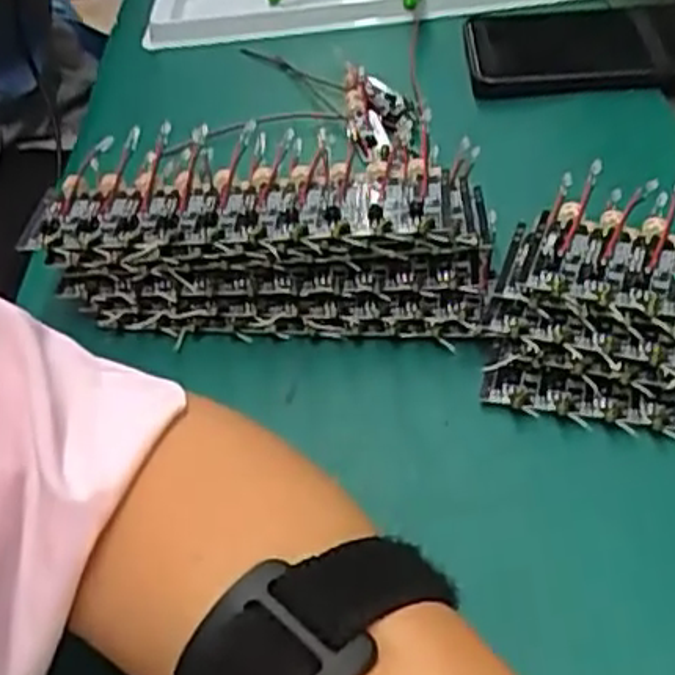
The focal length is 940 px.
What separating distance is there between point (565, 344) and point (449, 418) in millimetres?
49

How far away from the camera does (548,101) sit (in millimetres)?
488

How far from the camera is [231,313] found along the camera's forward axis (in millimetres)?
367

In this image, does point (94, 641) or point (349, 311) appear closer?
point (94, 641)

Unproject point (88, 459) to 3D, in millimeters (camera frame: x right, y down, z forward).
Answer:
(-57, 28, 223)

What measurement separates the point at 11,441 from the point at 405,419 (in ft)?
0.510

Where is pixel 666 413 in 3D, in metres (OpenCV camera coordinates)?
(0.111, 0.026, 0.313)

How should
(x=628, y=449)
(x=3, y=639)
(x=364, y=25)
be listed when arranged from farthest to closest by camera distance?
(x=364, y=25) > (x=628, y=449) > (x=3, y=639)

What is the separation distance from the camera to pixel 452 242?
0.348 m

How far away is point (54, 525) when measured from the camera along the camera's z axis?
0.216 metres

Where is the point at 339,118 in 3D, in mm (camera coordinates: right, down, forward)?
(1, -112, 479)

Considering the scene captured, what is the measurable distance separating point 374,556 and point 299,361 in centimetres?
16.5

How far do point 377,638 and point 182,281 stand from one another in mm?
208

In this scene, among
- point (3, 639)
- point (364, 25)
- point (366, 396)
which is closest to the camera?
point (3, 639)

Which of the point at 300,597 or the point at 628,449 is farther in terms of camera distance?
the point at 628,449

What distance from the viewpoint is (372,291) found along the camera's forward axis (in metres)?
0.354

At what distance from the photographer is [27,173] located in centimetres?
69.9

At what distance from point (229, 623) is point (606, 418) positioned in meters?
0.170

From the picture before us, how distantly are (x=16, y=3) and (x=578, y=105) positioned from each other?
1.265 feet

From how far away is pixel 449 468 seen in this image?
333 mm

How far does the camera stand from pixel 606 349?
32.0 centimetres

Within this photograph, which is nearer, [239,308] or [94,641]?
[94,641]

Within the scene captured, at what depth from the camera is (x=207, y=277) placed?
36.5 cm
